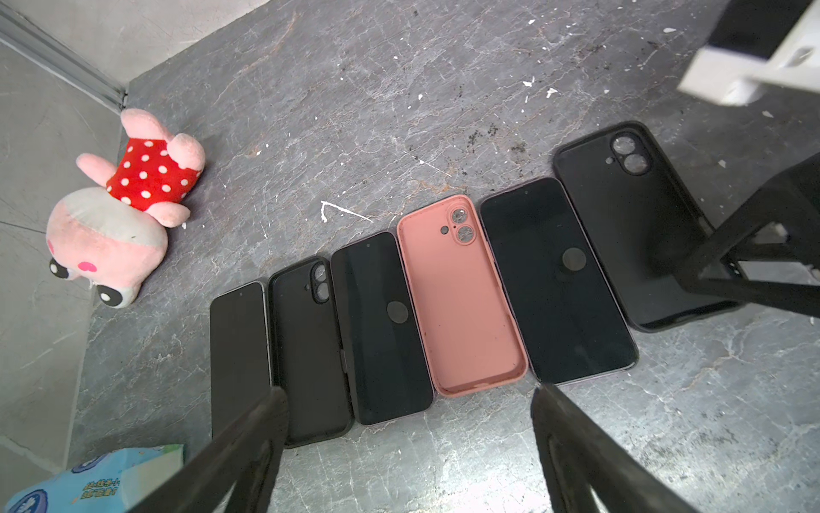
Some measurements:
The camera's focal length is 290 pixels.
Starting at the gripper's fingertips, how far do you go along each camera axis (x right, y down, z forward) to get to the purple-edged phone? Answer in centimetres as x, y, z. (11.9, -2.1, 13.5)
